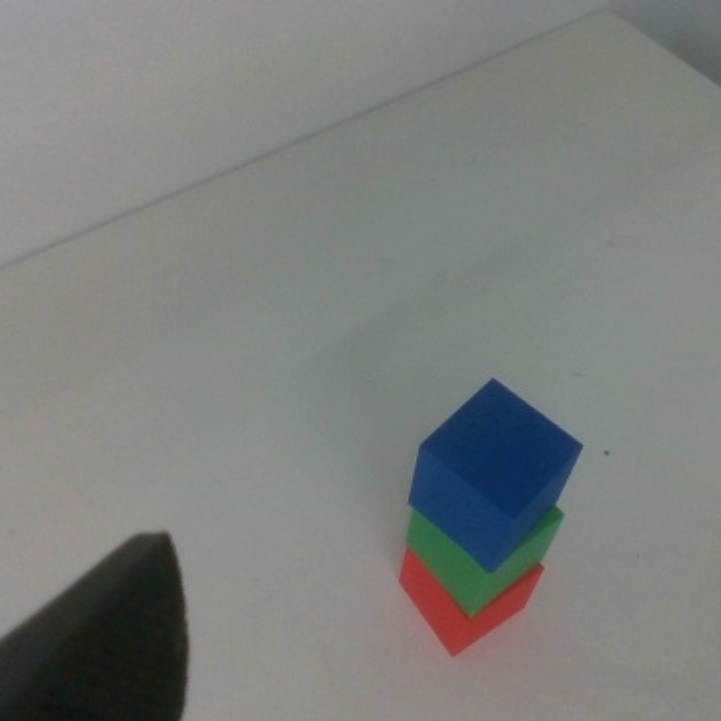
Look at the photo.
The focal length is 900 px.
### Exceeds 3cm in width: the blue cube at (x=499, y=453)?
Yes

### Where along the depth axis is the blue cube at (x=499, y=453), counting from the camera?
Around 368mm

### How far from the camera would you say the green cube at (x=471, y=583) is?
Around 404mm

